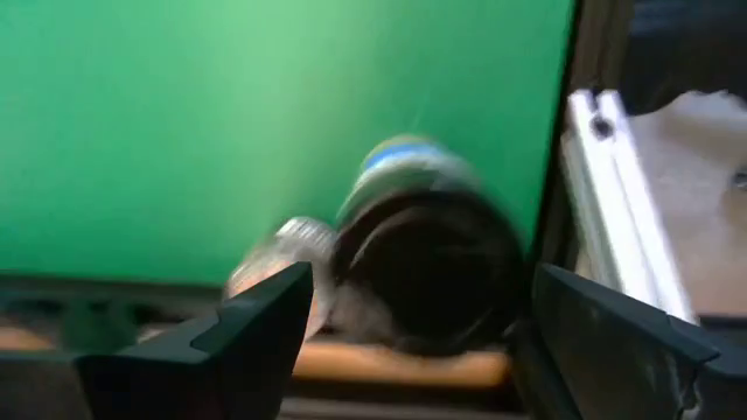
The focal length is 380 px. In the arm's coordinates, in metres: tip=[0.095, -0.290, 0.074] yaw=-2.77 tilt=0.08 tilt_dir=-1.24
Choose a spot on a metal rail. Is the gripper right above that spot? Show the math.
Metal rail: at (613, 200)
Going straight down, the gripper lands at: (397, 209)
Error right in the picture: about 0.079 m
Error up in the picture: about 0.014 m
Picture right, in the arm's axes = (cos(yaw), sin(yaw)) = (cos(-2.77), sin(-2.77)) = (-0.932, -0.363)
Picture up, in the arm's axes = (-sin(yaw), cos(yaw)) = (0.363, -0.932)
Move = error right * picture right + error up * picture up = 0.079 * (-0.932, -0.363) + 0.014 * (0.363, -0.932) = (-0.069, -0.042) m
New position = tip + move = (0.095, -0.290) + (-0.069, -0.042) = (0.026, -0.332) m
Length of the move = sqrt((-0.069)^2 + (-0.042)^2) = 0.081 m
Lined up (within 0.02 m)? 0.081 >= 0.02, so no
